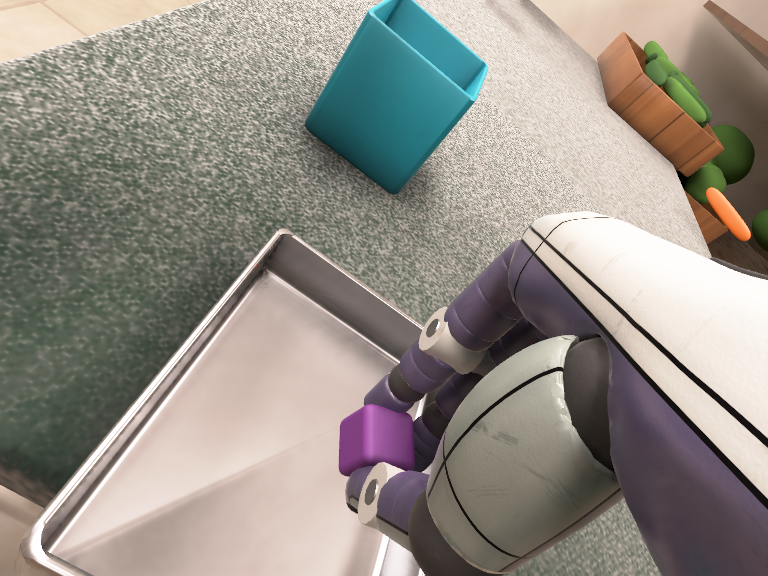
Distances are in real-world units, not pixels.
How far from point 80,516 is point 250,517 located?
8.4 cm

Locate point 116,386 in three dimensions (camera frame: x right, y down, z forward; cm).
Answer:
(-15.3, 5.6, 28.1)

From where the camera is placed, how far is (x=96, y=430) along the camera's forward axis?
0.263 meters

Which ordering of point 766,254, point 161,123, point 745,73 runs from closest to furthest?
point 161,123 < point 745,73 < point 766,254

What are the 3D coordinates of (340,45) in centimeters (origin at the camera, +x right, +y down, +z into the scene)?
(-6.3, -35.0, 70.8)

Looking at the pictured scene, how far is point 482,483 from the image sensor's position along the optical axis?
85 mm

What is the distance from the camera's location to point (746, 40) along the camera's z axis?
1647mm

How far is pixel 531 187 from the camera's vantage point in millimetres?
811

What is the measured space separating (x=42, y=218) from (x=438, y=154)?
1.625 ft

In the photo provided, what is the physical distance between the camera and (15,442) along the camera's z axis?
0.241m

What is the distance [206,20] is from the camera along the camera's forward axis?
549 millimetres

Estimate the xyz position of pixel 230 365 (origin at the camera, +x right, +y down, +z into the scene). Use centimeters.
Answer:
(-10.1, 5.1, 32.2)

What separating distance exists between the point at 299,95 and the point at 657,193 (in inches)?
42.51

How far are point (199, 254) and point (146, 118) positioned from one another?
0.142 m

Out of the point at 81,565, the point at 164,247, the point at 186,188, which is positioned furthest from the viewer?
the point at 186,188

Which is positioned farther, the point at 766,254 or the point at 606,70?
the point at 766,254

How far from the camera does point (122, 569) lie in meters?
0.232

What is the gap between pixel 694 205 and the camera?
1722mm

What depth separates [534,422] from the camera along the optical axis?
79 millimetres

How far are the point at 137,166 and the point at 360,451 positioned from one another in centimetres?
32.3

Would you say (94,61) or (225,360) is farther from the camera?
(94,61)

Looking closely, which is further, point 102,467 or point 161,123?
point 161,123

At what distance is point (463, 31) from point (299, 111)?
741mm
